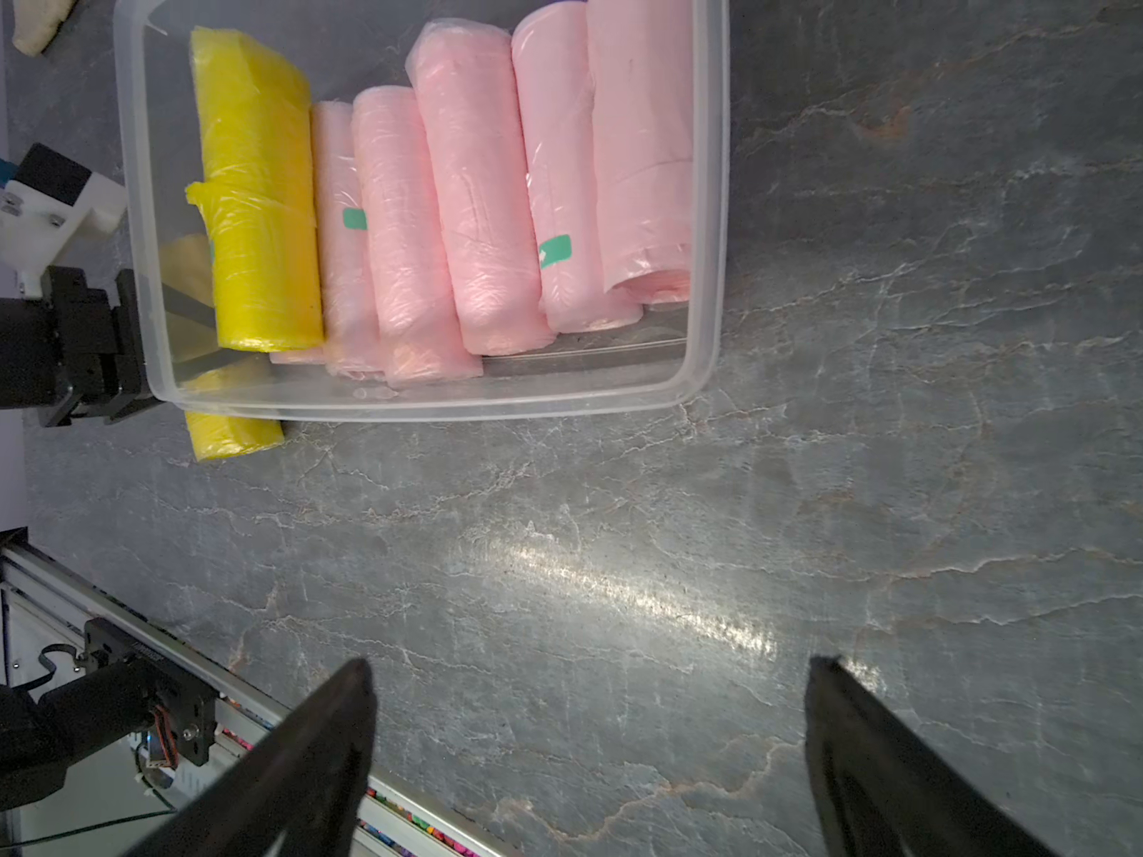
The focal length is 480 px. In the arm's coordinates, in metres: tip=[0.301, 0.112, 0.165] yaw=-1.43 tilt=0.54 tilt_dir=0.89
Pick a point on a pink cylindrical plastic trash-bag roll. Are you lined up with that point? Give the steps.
Pink cylindrical plastic trash-bag roll: at (584, 308)
Going straight down, the gripper lands at: (706, 505)
Gap right in the picture: about -0.048 m
Gap up in the picture: about 0.087 m
Picture right, in the arm's axes = (cos(yaw), sin(yaw)) = (cos(-1.43), sin(-1.43)) = (0.140, -0.990)
Picture up, in the arm's axes = (-sin(yaw), cos(yaw)) = (0.990, 0.140)
Move = gap right * picture right + gap up * picture up = -0.048 * (0.140, -0.990) + 0.087 * (0.990, 0.140) = (0.079, 0.060) m
Target = tip + move = (0.301, 0.112) + (0.079, 0.060) = (0.380, 0.172) m
Length of the move = sqrt(0.079^2 + 0.060^2) = 0.099 m
Lined up (within 0.02 m)? 0.099 >= 0.02, so no
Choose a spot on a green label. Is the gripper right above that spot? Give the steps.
Green label: at (555, 251)
Going straight down, the gripper lands at: (706, 505)
Gap right in the picture: about -0.061 m
Gap up in the picture: about 0.110 m
Picture right, in the arm's axes = (cos(yaw), sin(yaw)) = (cos(-1.43), sin(-1.43)) = (0.140, -0.990)
Picture up, in the arm's axes = (-sin(yaw), cos(yaw)) = (0.990, 0.140)
Move = gap right * picture right + gap up * picture up = -0.061 * (0.140, -0.990) + 0.110 * (0.990, 0.140) = (0.100, 0.076) m
Target = tip + move = (0.301, 0.112) + (0.100, 0.076) = (0.401, 0.188) m
Length of the move = sqrt(0.100^2 + 0.076^2) = 0.126 m
Lined up (within 0.02 m)? 0.126 >= 0.02, so no
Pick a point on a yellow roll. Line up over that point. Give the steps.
Yellow roll: at (255, 194)
Going straight down, the gripper lands at: (706, 505)
Gap right in the picture: about -0.201 m
Gap up in the picture: about 0.138 m
Picture right, in the arm's axes = (cos(yaw), sin(yaw)) = (cos(-1.43), sin(-1.43)) = (0.140, -0.990)
Picture up, in the arm's axes = (-sin(yaw), cos(yaw)) = (0.990, 0.140)
Move = gap right * picture right + gap up * picture up = -0.201 * (0.140, -0.990) + 0.138 * (0.990, 0.140) = (0.108, 0.218) m
Target = tip + move = (0.301, 0.112) + (0.108, 0.218) = (0.409, 0.330) m
Length of the move = sqrt(0.108^2 + 0.218^2) = 0.243 m
Lined up already (within 0.02 m)? 0.243 >= 0.02, so no
